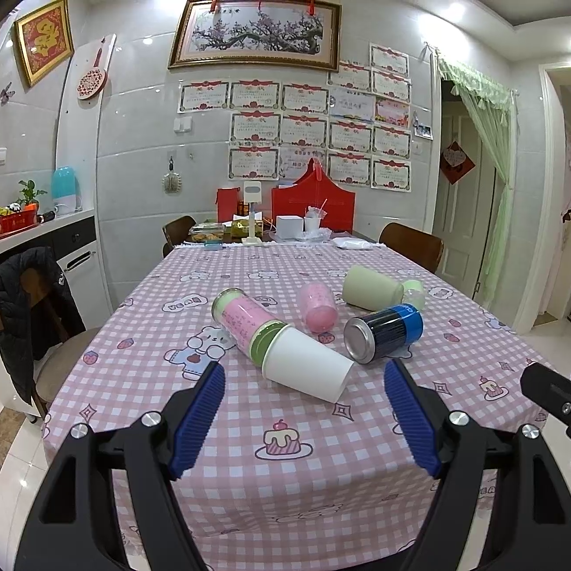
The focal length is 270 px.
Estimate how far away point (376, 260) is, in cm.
86.8
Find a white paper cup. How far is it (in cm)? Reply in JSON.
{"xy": [306, 363], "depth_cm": 28.3}
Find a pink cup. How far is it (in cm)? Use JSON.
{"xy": [318, 306], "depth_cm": 42.0}
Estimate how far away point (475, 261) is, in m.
2.15
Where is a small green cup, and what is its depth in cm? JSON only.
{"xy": [414, 293], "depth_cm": 50.8}
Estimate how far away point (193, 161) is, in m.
1.26
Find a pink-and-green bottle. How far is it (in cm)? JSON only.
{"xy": [248, 322], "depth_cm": 33.9}
